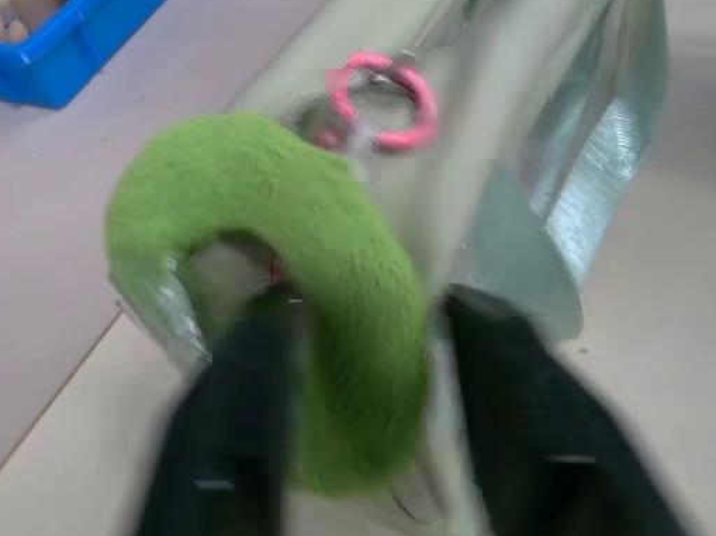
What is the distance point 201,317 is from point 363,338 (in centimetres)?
3.3

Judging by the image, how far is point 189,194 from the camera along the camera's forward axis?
0.100 metres

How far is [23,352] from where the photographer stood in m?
0.297

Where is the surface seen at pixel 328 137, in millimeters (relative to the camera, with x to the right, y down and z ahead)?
(-6, -27, 113)

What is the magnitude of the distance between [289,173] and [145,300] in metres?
0.039

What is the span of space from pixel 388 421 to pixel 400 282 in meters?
0.027

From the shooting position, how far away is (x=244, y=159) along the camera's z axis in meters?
0.098

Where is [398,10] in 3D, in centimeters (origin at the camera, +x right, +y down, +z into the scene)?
(1.1, -6.8, 14.7)

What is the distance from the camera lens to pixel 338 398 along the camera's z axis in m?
0.103

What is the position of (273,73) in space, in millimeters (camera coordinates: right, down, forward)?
(-21, -47, 134)

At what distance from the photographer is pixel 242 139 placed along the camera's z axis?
0.098 metres

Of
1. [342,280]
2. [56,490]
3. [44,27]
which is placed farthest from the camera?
[44,27]

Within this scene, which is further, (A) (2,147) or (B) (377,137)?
(A) (2,147)

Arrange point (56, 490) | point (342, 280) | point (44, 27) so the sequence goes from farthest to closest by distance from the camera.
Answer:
point (44, 27) > point (56, 490) > point (342, 280)

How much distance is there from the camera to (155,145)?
0.102 m

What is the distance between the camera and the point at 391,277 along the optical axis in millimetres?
96

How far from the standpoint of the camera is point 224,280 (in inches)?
4.20

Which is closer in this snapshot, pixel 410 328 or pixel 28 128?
pixel 410 328

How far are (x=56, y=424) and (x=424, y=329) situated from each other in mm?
245

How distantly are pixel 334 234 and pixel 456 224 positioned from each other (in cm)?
2.7

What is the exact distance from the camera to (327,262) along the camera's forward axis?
97mm

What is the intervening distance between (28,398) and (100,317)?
0.056 metres

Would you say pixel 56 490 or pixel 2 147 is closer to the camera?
pixel 56 490
